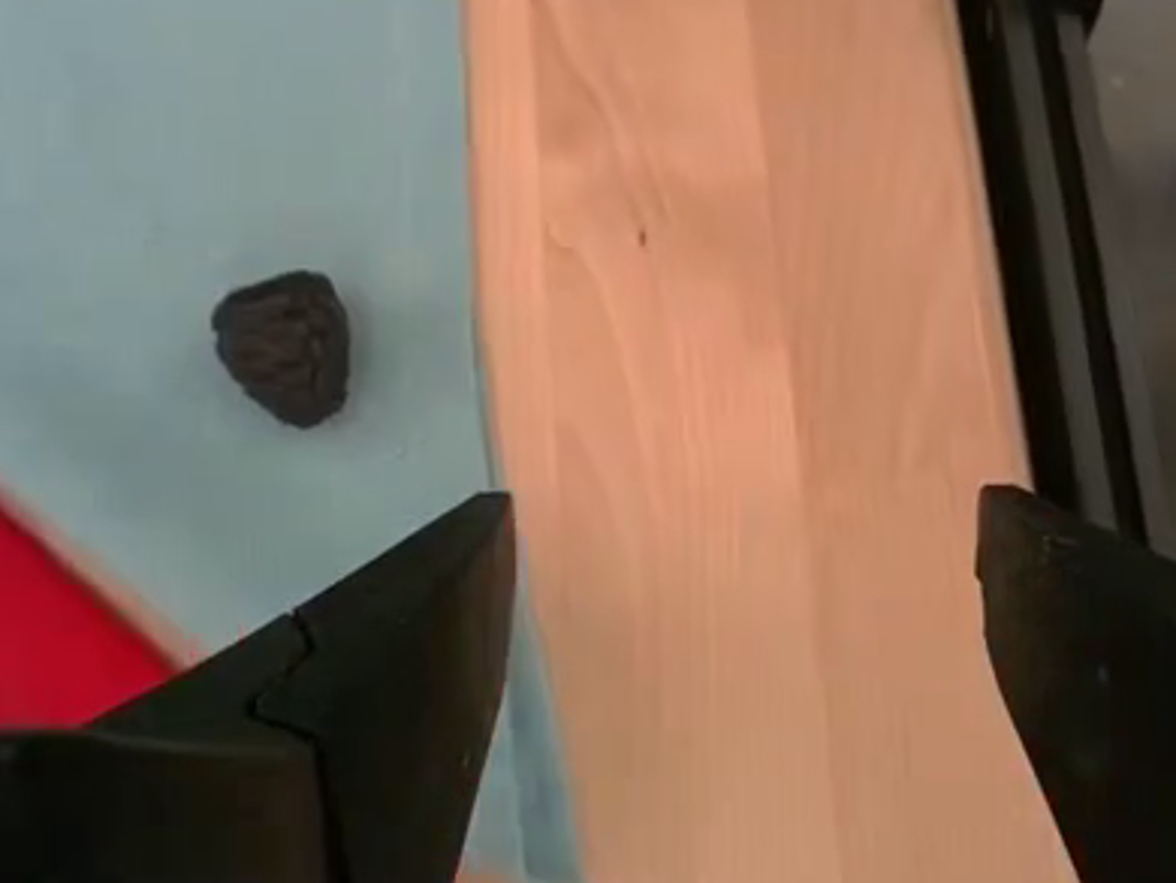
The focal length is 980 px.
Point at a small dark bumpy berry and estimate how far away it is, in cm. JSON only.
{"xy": [278, 320], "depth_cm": 16.4}
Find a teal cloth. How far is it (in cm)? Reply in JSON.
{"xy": [64, 43], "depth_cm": 18.2}
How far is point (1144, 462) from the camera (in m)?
0.196
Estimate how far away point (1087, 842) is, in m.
0.074
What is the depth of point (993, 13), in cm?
21.7
